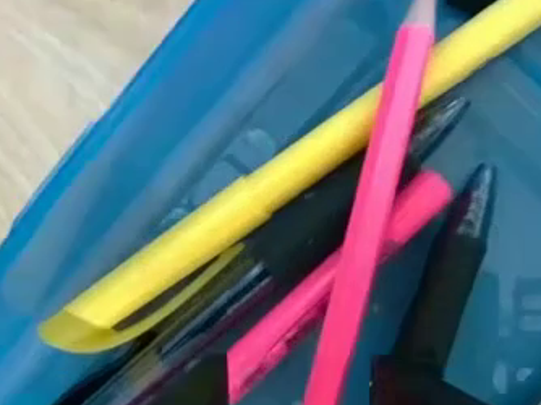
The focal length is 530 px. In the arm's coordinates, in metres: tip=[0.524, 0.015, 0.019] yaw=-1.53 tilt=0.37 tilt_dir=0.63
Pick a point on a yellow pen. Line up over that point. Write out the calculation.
Yellow pen: pixel (306, 157)
Going straight down, the gripper lands at: (297, 360)
Gap right in the image ≈ 0.003 m
Gap up in the image ≈ 0.043 m
Image right, in the arm's axes = (cos(yaw), sin(yaw)) = (cos(-1.53), sin(-1.53)) = (0.041, -0.999)
Image up, in the arm's axes = (-sin(yaw), cos(yaw)) = (0.999, 0.041)
Move = gap right × image right + gap up × image up = 0.003 × (0.041, -0.999) + 0.043 × (0.999, 0.041) = (0.043, -0.001) m
New position = tip + move = (0.524, 0.015) + (0.043, -0.001) = (0.567, 0.014) m
Length of the move = √(0.043² + (-0.001)²) = 0.043 m
Lined up before moving (within 0.02 m)? 0.043 ≥ 0.02, so no
